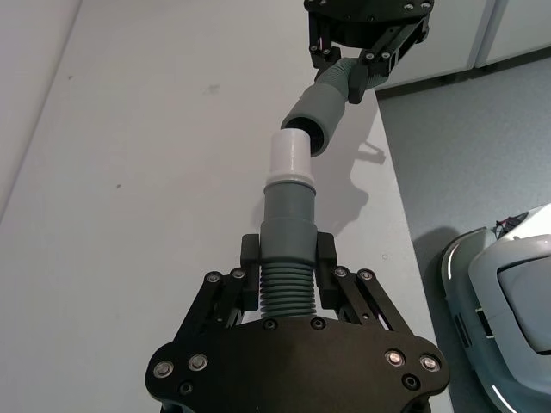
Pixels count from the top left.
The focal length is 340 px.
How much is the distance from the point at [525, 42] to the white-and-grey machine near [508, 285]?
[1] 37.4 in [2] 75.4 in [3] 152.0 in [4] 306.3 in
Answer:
1
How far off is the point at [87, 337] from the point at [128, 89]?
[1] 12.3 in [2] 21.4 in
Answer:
1
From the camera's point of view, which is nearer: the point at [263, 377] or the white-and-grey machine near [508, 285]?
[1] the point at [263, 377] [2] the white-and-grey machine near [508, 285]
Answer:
1
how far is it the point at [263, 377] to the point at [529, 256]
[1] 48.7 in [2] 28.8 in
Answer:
2
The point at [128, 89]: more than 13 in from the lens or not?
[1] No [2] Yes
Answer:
2
